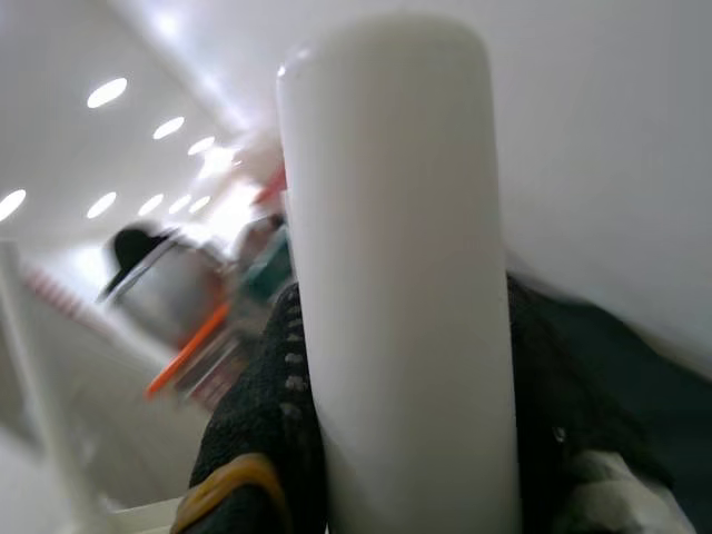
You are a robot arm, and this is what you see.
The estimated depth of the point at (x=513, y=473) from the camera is 2.4 inches.
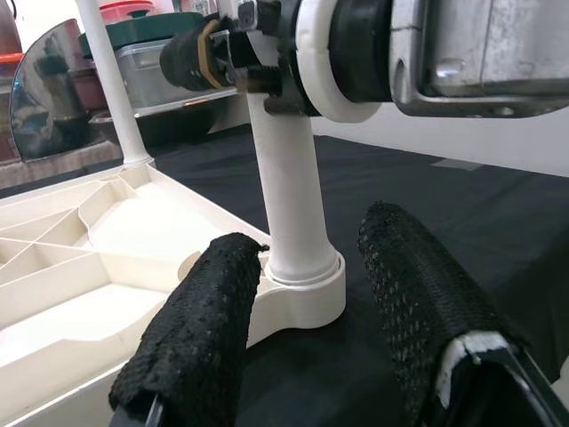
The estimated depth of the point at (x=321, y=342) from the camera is 9.0 inches.
